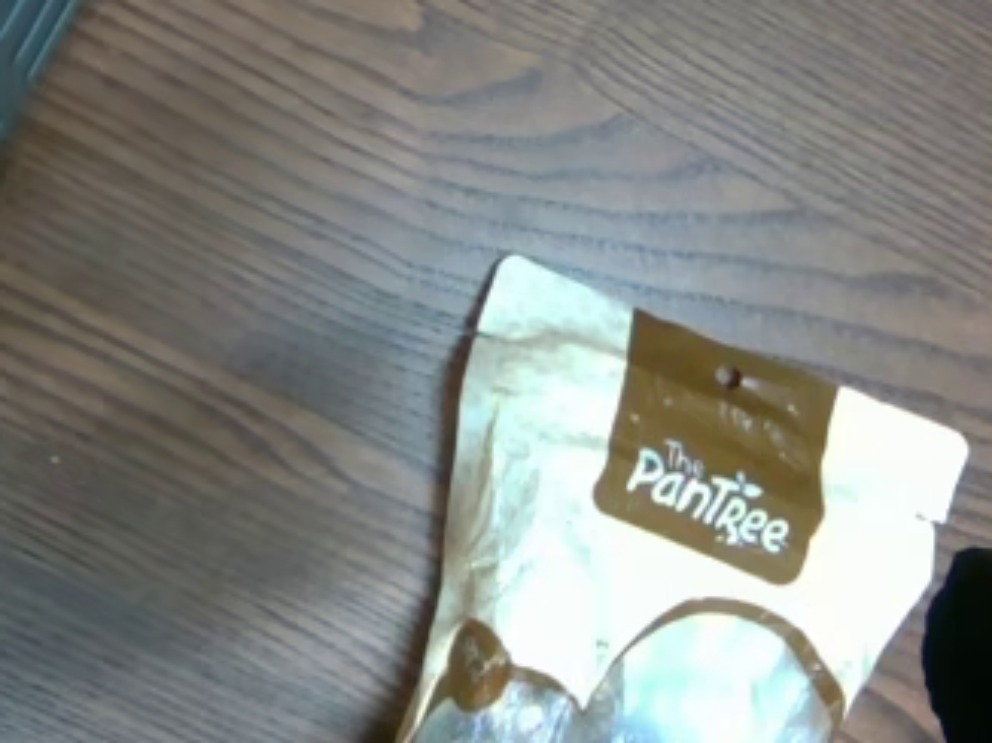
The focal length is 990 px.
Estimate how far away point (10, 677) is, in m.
0.27
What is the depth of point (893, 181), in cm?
31.3
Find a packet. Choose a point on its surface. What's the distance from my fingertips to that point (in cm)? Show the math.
Where the fingertips would meet: pixel (391, 605), depth ≈ 9.5 cm
Packet: pixel (704, 497), depth ≈ 27.7 cm
Ahead = object depth - fingertip depth = 27.7 - 9.5 = 18.2 cm
Right of the fingertips ≈ 8.6 cm
Down from the fingertips ≈ 3.4 cm
Straight-line distance = sqrt(ahead^2 + right^2 + down^2) = sqrt(18.2^2 + 8.6^2 + 3.4^2) = 20.4 cm
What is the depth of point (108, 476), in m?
0.28
